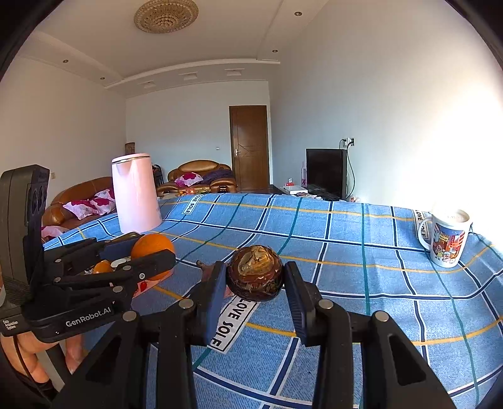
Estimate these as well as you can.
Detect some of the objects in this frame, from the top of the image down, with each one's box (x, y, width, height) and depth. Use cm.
brown wooden door: [229, 105, 40, 86]; 432.3 cm
black television: [306, 149, 41, 51]; 172.5 cm
pink kettle: [112, 154, 50, 80]; 45.8 cm
brown leather sofa: [157, 160, 80, 35]; 380.8 cm
pink and white pillow: [174, 172, 29, 16]; 344.7 cm
orange fruit: [131, 233, 44, 48]; 15.7 cm

